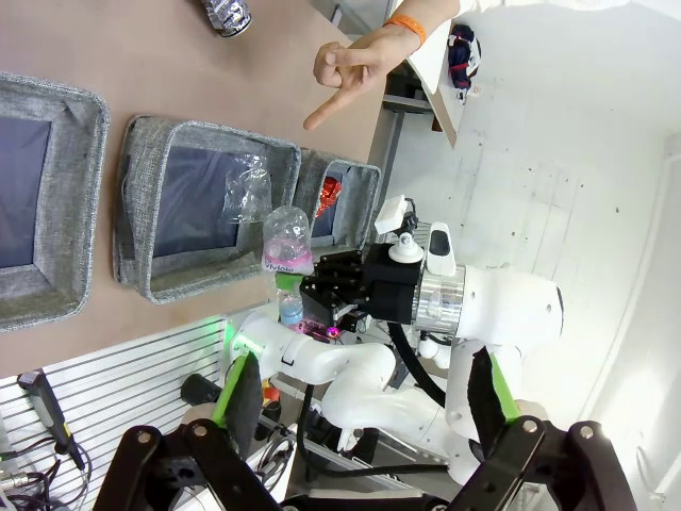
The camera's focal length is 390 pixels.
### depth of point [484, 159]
330 cm

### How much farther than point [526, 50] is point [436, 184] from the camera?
128 cm

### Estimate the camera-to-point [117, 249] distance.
43 cm

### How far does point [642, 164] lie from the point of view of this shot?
263 cm

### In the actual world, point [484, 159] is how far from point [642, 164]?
152 cm

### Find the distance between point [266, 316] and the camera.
102 cm

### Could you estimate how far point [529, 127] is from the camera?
307 cm

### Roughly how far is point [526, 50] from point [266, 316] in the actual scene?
252 cm

